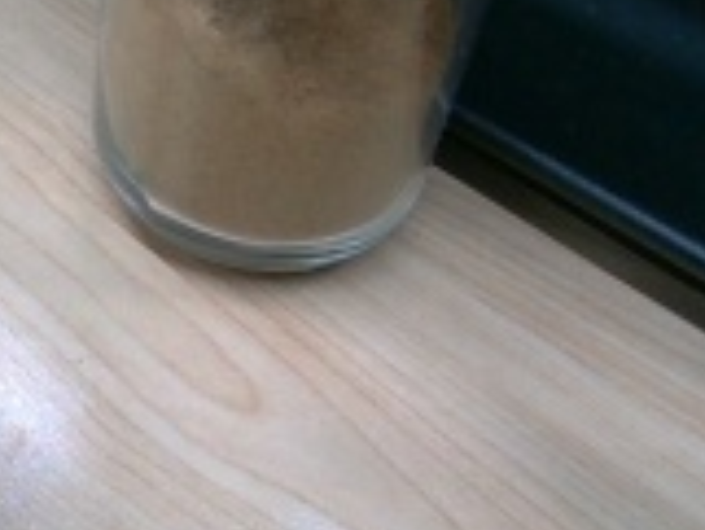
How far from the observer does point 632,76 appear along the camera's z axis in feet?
0.535

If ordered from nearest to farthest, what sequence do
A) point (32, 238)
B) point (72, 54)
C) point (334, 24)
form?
point (334, 24), point (32, 238), point (72, 54)

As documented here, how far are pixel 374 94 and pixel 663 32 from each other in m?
0.095

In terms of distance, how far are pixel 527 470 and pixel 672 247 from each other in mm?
42

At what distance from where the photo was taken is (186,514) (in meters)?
0.097

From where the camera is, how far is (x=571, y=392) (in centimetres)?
12.1

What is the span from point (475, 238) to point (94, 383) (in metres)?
0.060

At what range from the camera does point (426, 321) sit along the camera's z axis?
0.408 ft

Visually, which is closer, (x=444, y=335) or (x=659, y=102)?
(x=444, y=335)

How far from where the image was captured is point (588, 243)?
143 millimetres

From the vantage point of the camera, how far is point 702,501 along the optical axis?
11.4 cm

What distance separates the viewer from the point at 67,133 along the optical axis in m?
0.134

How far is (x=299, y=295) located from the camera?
0.123 meters

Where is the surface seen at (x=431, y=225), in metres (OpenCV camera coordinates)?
(0.011, -0.006, 0.138)

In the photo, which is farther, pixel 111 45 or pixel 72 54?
pixel 72 54

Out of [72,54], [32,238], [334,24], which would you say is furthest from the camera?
[72,54]

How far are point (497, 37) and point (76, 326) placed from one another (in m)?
0.089

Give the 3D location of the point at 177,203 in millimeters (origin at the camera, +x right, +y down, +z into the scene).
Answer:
(-21, -7, 114)

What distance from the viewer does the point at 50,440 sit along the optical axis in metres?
0.099

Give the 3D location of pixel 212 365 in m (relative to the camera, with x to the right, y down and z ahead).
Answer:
(-0.016, 0.012, 0.111)

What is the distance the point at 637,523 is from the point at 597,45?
0.091 metres
